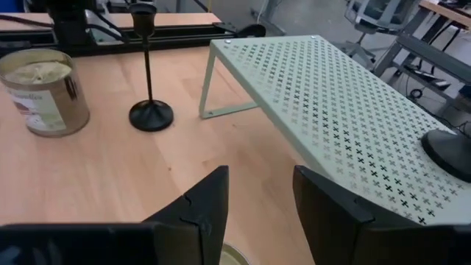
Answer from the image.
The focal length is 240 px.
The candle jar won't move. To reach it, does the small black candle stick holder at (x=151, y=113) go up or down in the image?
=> up
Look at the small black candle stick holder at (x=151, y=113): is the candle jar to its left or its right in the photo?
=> left
